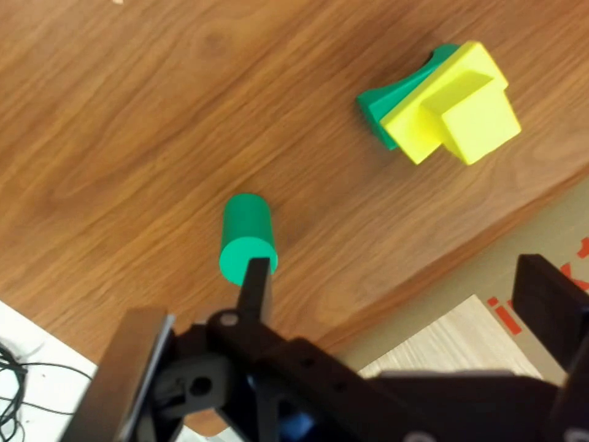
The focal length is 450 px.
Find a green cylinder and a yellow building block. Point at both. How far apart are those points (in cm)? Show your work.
Green cylinder: pixel (246, 221), depth ≈ 24.2 cm
Yellow building block: pixel (481, 125), depth ≈ 20.5 cm
Gap across the image ≈ 12.1 cm
Depth gap = 24.2 − 20.5 = 3.7 cm
Total distance = √(gap across the image² + depth gap²) = √(12.1² + 3.7²) = 12.7 cm
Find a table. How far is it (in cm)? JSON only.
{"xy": [111, 141], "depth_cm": 25.4}
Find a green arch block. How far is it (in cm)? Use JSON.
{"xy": [383, 101], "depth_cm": 23.8}
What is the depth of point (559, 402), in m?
0.078
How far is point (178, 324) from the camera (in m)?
0.311
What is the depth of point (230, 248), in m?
0.227
